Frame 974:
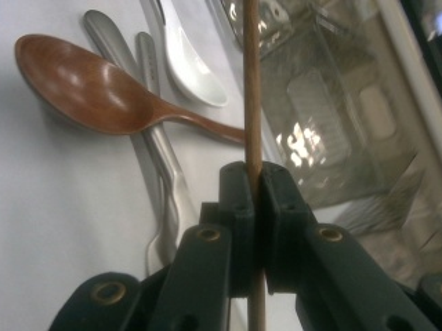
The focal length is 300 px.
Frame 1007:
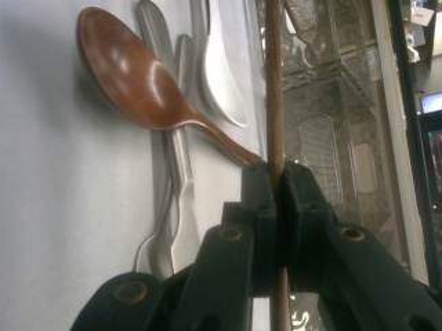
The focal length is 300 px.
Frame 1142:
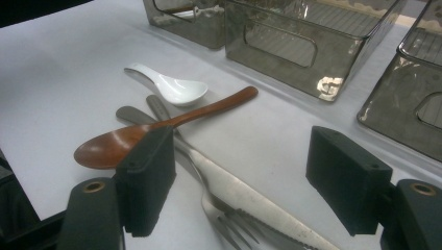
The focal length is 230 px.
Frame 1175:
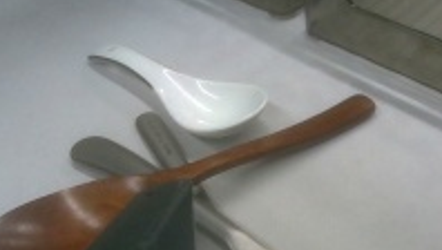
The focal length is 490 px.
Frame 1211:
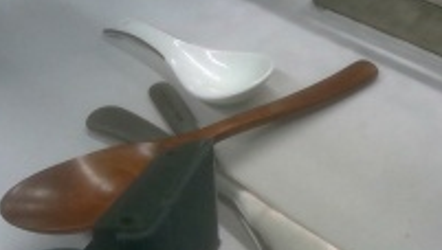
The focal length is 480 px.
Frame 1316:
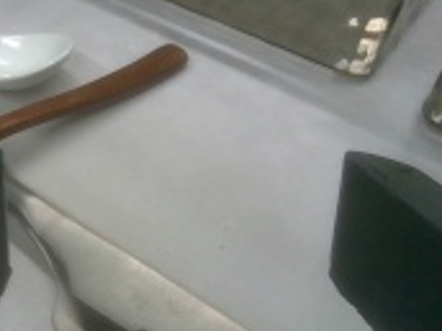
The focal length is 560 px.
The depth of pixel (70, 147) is 223 mm.
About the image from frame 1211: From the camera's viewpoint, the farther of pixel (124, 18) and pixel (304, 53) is pixel (124, 18).
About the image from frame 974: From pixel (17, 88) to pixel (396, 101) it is 487 mm.
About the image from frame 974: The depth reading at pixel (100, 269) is 133 mm.
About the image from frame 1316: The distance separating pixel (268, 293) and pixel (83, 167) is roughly 84 mm.
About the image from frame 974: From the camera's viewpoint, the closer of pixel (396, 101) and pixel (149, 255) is pixel (149, 255).
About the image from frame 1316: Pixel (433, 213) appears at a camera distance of 83 mm.
